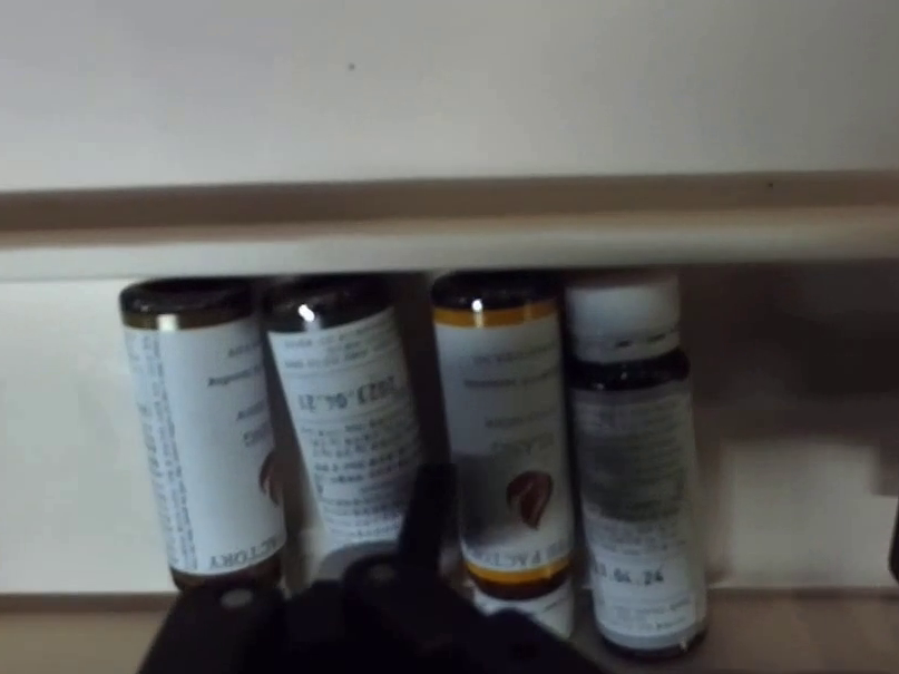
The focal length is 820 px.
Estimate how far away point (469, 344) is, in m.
0.146
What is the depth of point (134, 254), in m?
0.140
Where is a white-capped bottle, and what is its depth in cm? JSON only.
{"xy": [639, 480], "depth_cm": 15.4}
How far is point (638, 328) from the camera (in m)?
0.147
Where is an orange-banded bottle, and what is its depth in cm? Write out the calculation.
Position in the image: (504, 423)
Opposite edges: (452, 459), (568, 452)
Size in the image = √((568 − 452)² + (459 − 452)²) = 116 px
True size ≈ 2.2 cm
Distance = focal length × true size ÷ size in the image = 820 × 2.2 ÷ 116 = 15.6 cm
